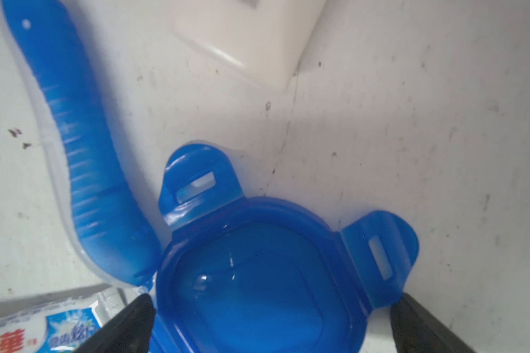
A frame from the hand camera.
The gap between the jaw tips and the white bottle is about 0.099 m.
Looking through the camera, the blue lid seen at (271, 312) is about 0.089 m away.
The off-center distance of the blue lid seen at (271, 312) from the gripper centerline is 0.003 m to the right.
